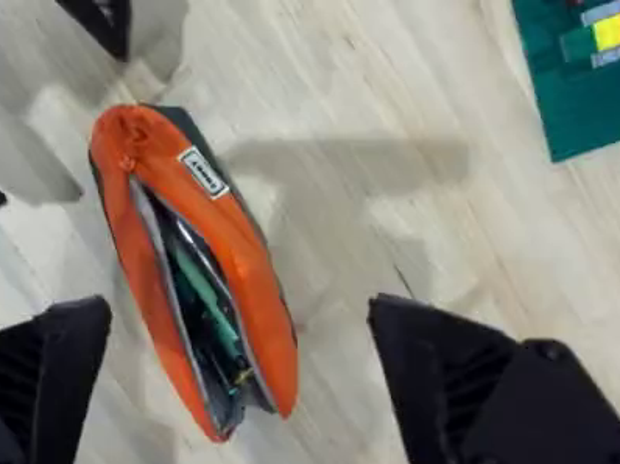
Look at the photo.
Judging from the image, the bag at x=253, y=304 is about 223 mm long.
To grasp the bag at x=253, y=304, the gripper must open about 91 mm.
